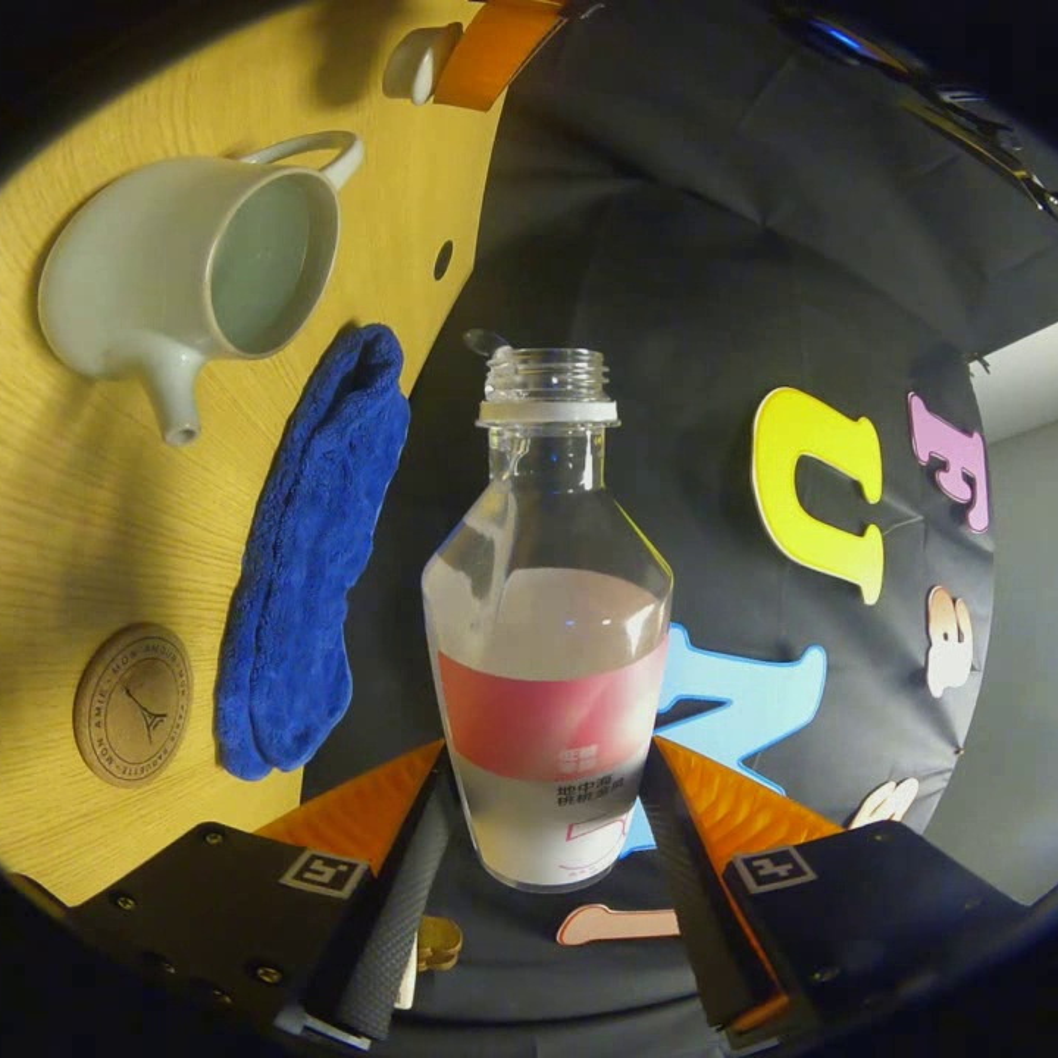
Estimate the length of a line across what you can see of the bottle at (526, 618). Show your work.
Actual size ~ 5.0 cm
Edge pixels: (425, 614), (667, 624)
Apparent size = sqrt((667 - 425)**2 + (624 - 614)**2) = 242 px
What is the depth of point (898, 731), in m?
0.616
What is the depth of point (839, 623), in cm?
60.9
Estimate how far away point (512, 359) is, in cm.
8.8
